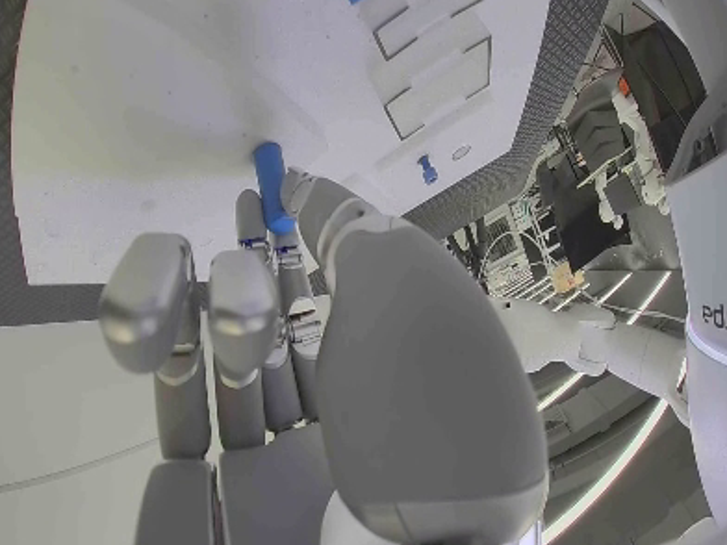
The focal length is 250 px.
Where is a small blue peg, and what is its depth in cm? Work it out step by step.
Location: (267, 186)
Opposite edges: (265, 143), (282, 234)
Span in pixels = √((282 - 265)² + (234 - 143)²) = 93 px
Physical span ≈ 4.6 cm
Depth = focal length · physical span / span in pixels = 250 · 4.6 / 93 = 12.4 cm
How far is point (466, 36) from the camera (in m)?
0.110
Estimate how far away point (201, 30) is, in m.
0.069
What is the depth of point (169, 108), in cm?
8.7
